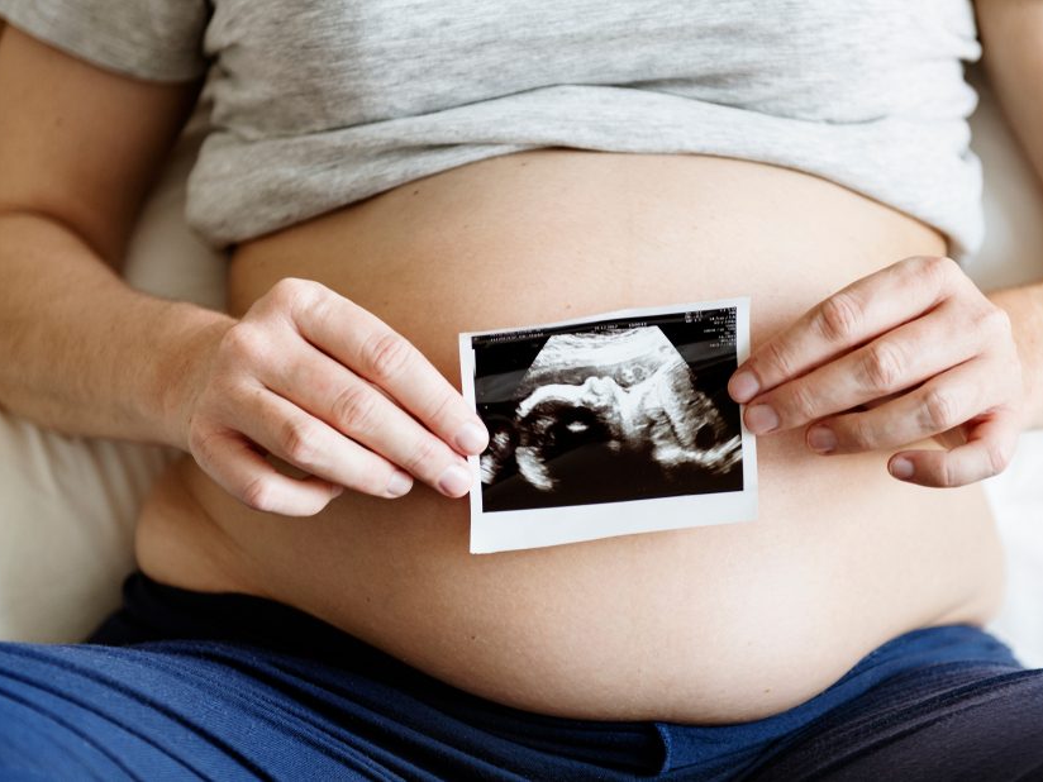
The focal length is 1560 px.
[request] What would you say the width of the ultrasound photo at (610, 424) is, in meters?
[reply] 0.10 m.
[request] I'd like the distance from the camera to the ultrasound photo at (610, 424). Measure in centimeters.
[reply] 58 cm.
